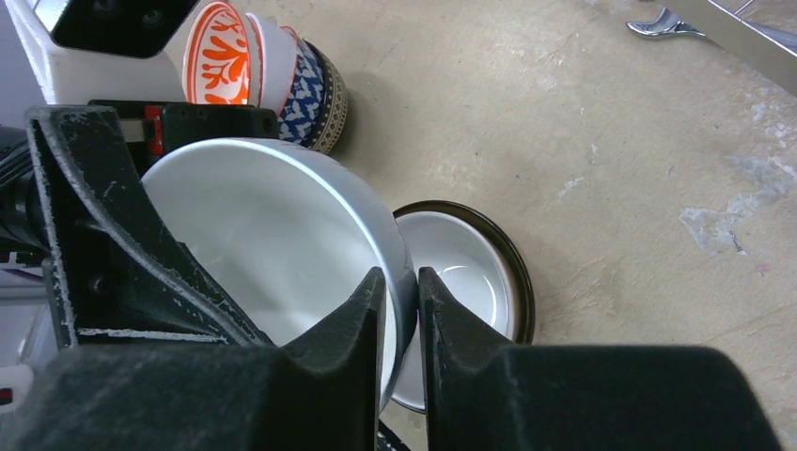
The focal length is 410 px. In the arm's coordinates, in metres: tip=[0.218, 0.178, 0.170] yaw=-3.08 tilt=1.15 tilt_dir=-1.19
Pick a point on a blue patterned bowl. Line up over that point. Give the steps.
Blue patterned bowl: pixel (300, 115)
Spot straight below the gripper: (536, 282)
Offset right in the image ≈ -0.143 m
Offset up in the image ≈ 0.124 m
Image right, in the arm's axes = (cos(yaw), sin(yaw)) = (cos(-3.08), sin(-3.08)) = (-0.998, -0.062)
Image up, in the arm's axes = (-sin(yaw), cos(yaw)) = (0.062, -0.998)
Move = offset right * image right + offset up * image up = -0.143 * (-0.998, -0.062) + 0.124 * (0.062, -0.998) = (0.150, -0.115) m
New position = tip + move = (0.218, 0.178) + (0.150, -0.115) = (0.368, 0.063) m
Distance to move = sqrt(0.150^2 + (-0.115)^2) = 0.189 m
Lined up already (within 0.02 m)? 0.189 >= 0.02, so no
